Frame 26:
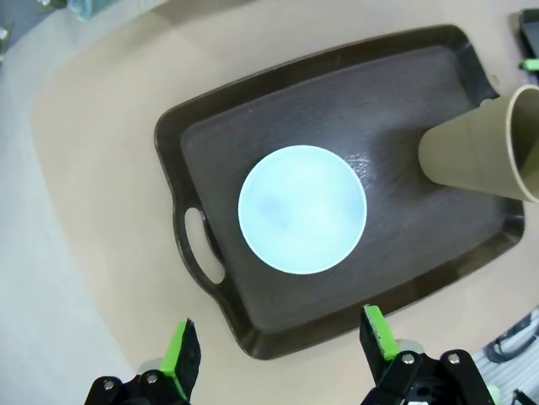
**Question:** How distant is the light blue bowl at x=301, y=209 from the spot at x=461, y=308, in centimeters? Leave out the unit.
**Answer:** 29.6

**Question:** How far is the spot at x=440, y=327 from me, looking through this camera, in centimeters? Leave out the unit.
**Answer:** 37.0

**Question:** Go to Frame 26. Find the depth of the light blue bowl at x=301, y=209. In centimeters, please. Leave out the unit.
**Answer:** 31.0

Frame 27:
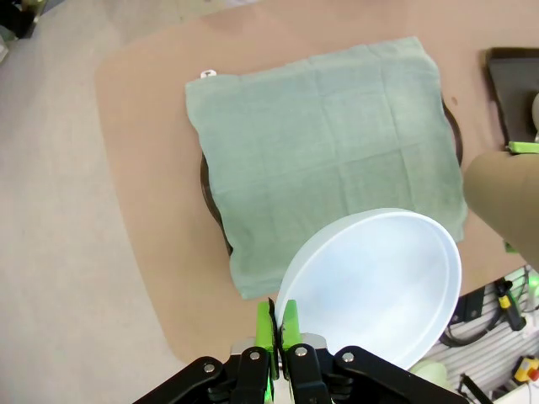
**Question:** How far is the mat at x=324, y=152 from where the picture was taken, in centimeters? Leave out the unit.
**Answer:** 46.4

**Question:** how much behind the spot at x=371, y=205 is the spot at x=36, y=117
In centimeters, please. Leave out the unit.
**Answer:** 34.7

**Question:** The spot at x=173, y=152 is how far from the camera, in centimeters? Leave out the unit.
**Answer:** 45.7

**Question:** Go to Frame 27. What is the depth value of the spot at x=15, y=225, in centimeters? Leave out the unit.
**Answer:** 87.5

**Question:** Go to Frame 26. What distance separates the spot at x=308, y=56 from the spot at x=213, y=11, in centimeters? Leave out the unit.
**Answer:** 12.0

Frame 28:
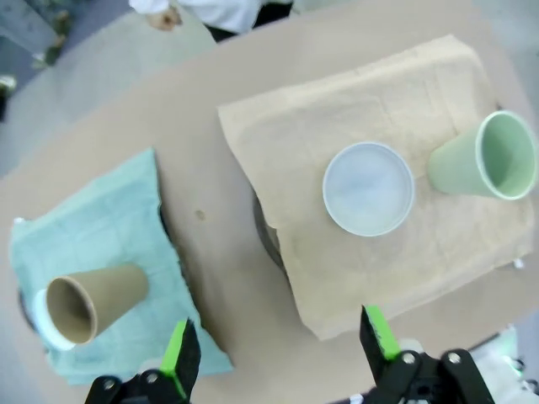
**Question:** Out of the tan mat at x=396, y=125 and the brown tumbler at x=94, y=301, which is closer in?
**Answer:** brown tumbler

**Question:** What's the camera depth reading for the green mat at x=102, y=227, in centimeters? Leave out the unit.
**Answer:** 41.6

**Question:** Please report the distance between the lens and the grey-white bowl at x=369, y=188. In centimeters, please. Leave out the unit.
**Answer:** 38.3

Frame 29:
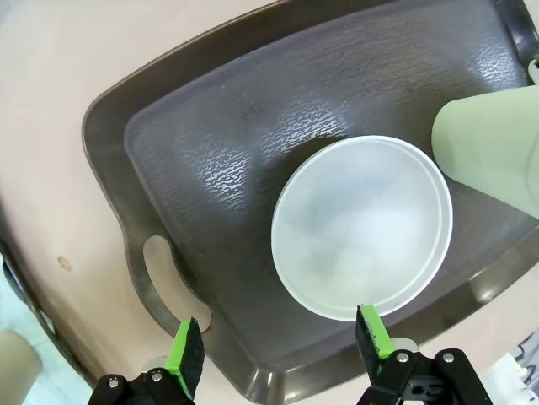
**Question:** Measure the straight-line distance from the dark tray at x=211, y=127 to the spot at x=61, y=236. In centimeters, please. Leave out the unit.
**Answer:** 14.5

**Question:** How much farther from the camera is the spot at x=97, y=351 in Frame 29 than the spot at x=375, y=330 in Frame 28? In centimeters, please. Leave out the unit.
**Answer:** 12.6

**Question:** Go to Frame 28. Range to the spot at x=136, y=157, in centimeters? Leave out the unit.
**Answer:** 42.0

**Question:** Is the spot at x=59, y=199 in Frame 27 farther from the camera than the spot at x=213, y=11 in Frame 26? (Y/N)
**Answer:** Y

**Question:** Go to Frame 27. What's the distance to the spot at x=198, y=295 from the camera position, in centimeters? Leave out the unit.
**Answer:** 49.6

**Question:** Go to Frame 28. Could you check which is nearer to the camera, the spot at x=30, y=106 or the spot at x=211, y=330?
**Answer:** spot at x=211, y=330

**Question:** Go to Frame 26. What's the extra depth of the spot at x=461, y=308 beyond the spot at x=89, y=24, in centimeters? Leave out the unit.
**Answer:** 8.5

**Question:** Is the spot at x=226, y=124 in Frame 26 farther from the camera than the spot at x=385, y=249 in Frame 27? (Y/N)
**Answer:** Y

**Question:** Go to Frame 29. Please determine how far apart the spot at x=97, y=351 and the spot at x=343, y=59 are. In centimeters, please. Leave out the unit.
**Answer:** 32.1

